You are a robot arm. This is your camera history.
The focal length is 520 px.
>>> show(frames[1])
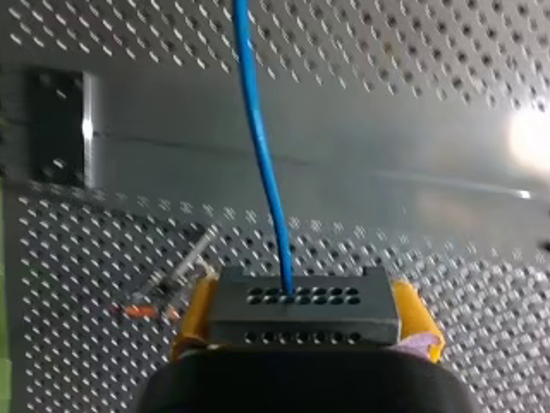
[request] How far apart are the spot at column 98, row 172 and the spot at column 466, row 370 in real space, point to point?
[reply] roughly 0.389 meters
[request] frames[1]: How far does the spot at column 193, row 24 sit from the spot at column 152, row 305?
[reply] roughly 0.235 meters
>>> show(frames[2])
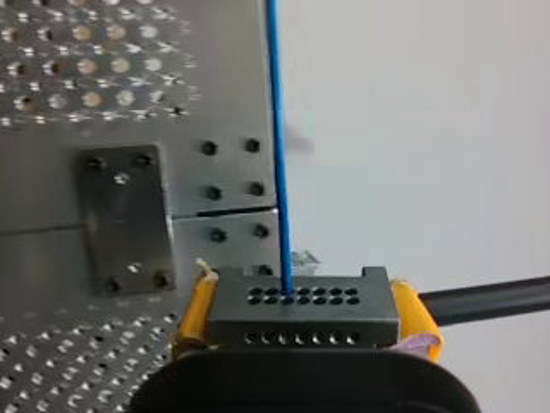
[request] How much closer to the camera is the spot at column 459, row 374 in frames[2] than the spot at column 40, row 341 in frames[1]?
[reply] 0.085 meters
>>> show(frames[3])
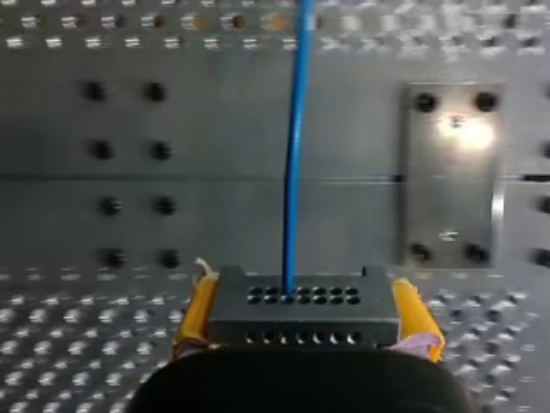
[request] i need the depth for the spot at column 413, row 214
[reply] roughly 0.280 meters
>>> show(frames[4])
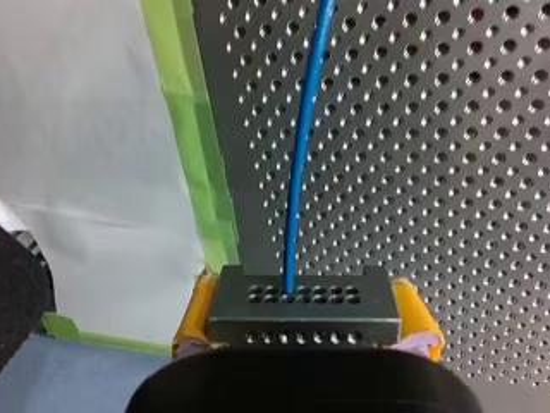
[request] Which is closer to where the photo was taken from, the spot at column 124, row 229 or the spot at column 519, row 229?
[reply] the spot at column 519, row 229
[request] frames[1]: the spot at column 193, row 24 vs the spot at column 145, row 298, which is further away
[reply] the spot at column 193, row 24
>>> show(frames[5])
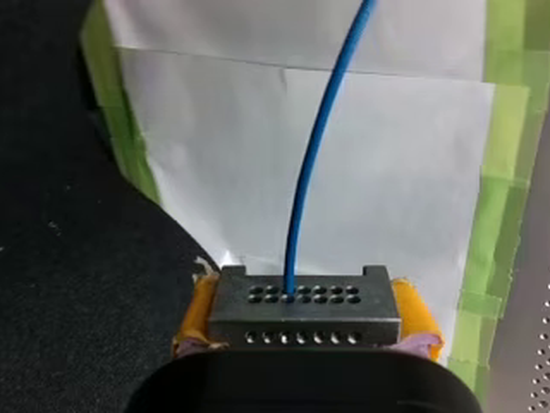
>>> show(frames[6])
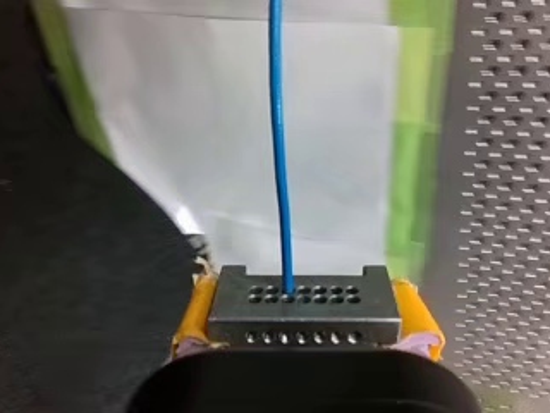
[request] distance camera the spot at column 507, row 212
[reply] roughly 0.453 meters
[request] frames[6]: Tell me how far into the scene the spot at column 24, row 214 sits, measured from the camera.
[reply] roughly 0.595 meters
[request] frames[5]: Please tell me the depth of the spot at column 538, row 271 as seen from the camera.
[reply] roughly 0.472 meters
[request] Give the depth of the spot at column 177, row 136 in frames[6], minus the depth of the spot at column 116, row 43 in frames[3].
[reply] 0.349 meters
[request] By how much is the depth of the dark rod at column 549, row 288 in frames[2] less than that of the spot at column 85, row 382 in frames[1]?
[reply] 0.086 meters
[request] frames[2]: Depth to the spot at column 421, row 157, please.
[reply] roughly 0.401 meters
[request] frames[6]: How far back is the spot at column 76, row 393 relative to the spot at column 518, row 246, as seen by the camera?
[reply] roughly 0.109 meters
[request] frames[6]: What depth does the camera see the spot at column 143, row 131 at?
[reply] roughly 0.640 meters
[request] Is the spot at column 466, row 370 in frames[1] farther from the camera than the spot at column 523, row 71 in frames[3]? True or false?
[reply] true
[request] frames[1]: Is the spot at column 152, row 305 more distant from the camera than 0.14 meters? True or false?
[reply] true
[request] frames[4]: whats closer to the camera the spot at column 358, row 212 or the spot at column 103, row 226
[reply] the spot at column 358, row 212
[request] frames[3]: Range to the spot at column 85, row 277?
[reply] roughly 0.297 meters
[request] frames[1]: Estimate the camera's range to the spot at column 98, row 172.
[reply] roughly 0.477 meters
